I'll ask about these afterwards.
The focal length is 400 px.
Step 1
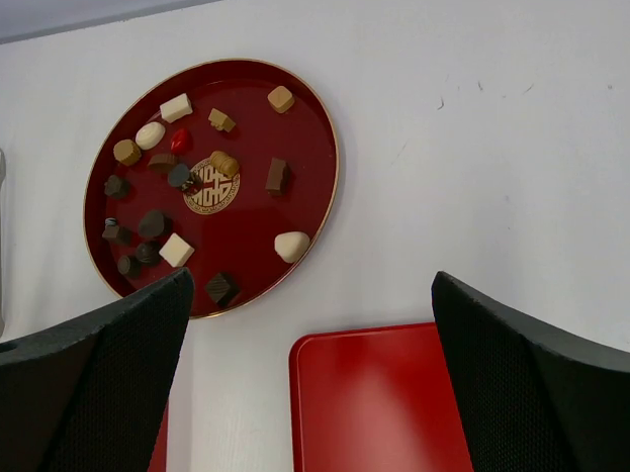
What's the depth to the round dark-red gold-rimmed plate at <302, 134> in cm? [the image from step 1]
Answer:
42.7
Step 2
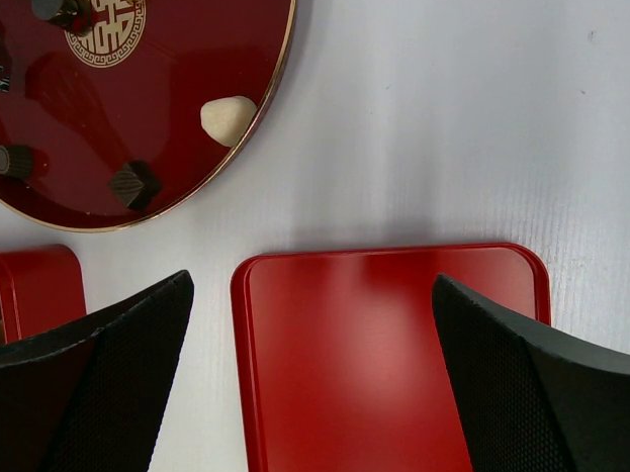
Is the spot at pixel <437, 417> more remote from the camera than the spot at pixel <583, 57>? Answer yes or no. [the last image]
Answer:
yes
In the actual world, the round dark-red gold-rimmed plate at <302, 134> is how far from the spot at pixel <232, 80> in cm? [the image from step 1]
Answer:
12.6
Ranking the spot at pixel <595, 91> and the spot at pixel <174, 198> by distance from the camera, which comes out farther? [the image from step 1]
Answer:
spot at pixel <174, 198>
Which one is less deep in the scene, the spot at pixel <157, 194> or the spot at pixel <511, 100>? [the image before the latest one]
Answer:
spot at pixel <511, 100>
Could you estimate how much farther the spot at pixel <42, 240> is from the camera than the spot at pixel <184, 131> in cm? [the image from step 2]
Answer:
4.6
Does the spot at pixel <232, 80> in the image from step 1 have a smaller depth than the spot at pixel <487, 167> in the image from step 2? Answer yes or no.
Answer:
no
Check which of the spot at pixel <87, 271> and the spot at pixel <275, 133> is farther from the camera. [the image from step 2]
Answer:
spot at pixel <87, 271>
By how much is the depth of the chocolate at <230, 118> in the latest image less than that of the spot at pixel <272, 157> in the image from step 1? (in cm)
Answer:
19.1
